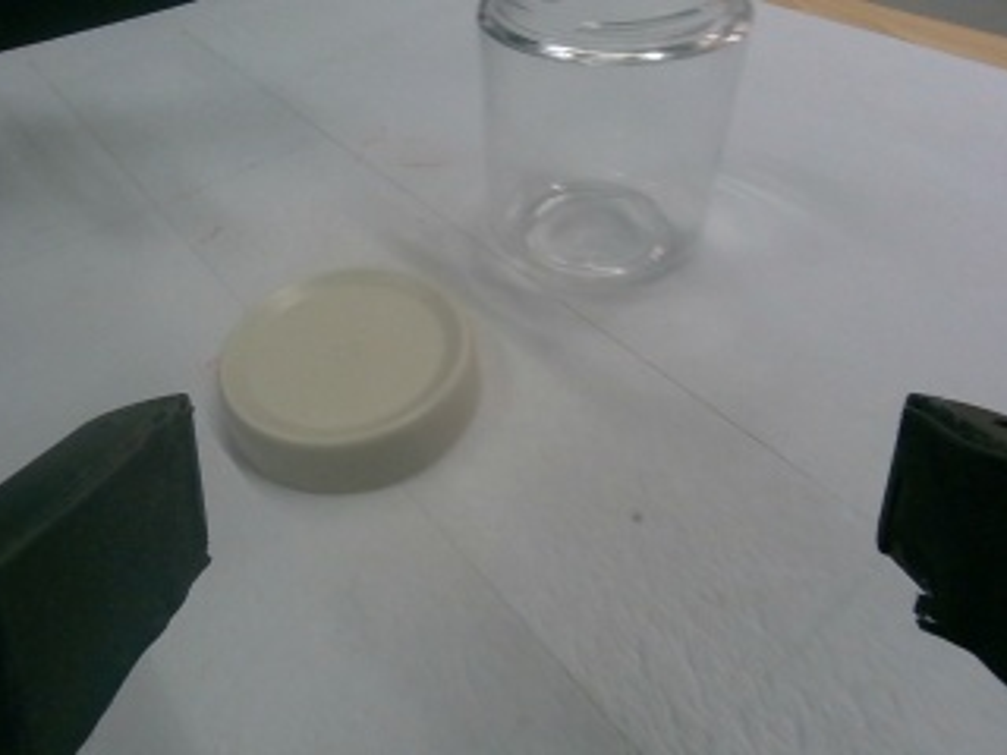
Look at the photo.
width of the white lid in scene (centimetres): 7.6
